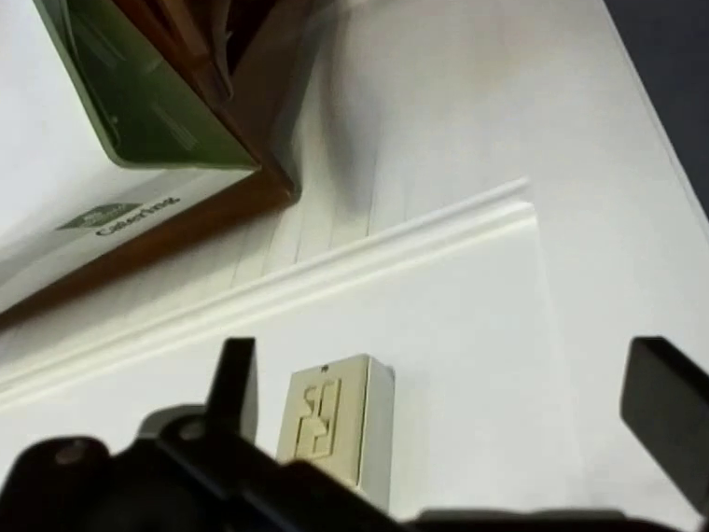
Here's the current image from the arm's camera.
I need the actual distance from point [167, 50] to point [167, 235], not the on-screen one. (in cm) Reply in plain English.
Straight line: 26.3 cm.

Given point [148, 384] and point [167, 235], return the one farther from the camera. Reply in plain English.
Point [167, 235] is deeper.

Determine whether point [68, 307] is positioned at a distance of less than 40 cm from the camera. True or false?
false

